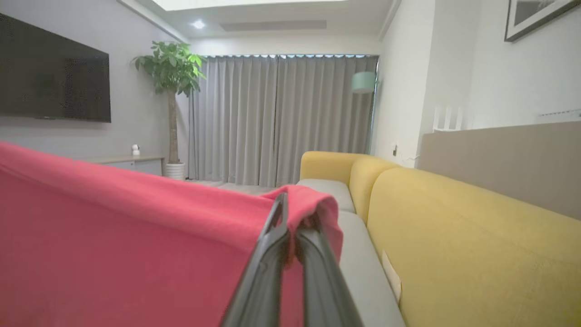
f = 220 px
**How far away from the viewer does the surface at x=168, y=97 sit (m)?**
Approximately 3.07 m

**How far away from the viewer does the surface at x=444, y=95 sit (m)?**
Approximately 1.43 m

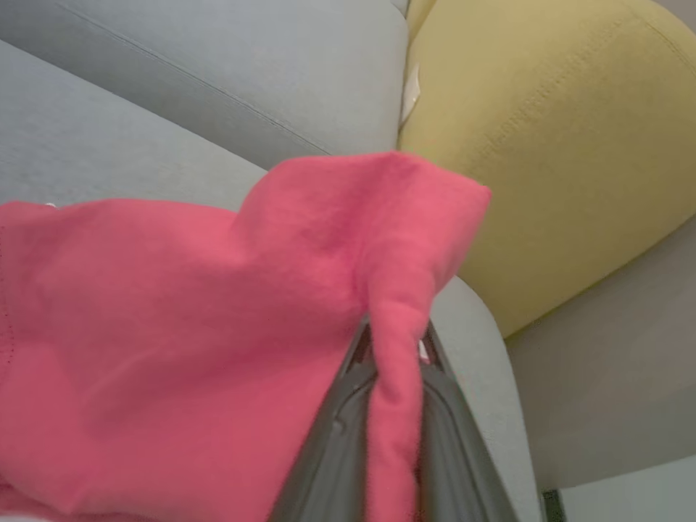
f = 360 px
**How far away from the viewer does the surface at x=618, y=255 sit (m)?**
Approximately 0.44 m

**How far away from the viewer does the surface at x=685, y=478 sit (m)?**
Approximately 0.38 m

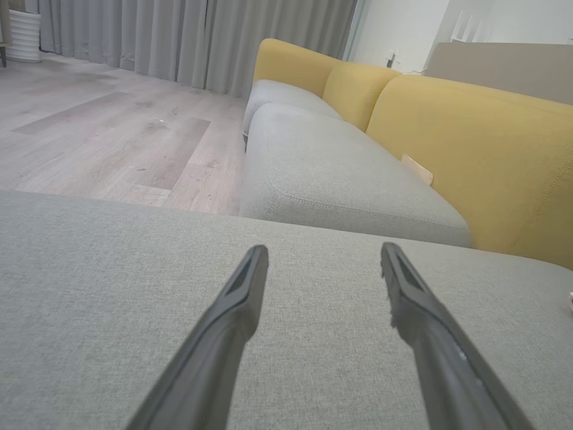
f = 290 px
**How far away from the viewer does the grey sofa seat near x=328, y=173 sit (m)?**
Approximately 0.69 m

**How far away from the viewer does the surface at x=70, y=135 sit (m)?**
Approximately 1.44 m

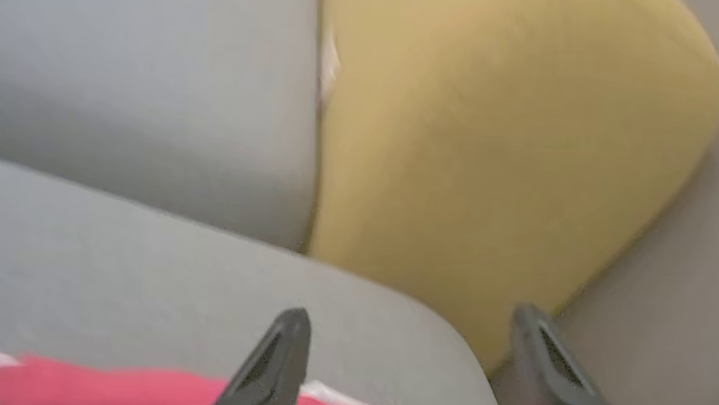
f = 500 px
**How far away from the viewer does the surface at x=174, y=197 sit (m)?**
Approximately 0.53 m

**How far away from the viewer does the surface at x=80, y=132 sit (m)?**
Approximately 0.50 m

